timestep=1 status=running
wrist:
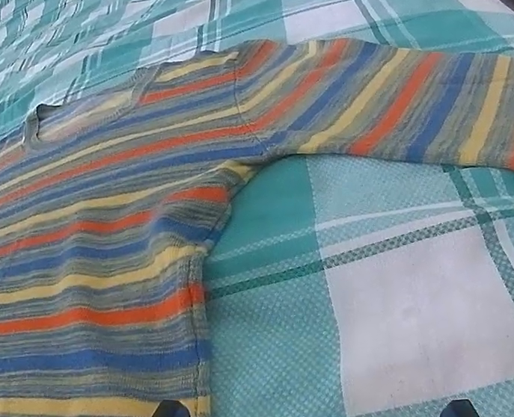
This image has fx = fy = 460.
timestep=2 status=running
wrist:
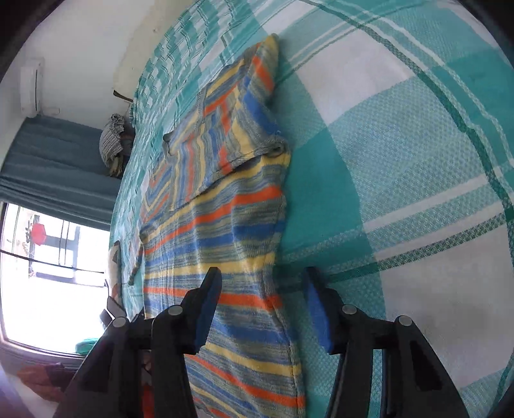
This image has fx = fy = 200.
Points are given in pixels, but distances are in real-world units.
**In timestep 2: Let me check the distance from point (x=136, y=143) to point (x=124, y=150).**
Around 106 cm, point to point.

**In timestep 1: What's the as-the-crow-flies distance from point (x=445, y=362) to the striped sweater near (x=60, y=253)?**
Roughly 25 cm.

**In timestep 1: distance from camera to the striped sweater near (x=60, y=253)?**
30 cm from the camera.

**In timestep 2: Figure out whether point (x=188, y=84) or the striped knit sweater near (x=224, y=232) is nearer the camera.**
That's the striped knit sweater near (x=224, y=232).

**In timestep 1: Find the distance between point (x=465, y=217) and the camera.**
The camera is 21 cm from point (x=465, y=217).

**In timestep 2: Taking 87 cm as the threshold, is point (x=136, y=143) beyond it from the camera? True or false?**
true

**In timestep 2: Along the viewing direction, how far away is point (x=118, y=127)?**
That's 171 cm.

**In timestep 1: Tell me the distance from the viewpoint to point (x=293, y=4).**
I'd estimate 48 cm.

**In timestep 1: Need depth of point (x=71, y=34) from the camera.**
The depth is 96 cm.

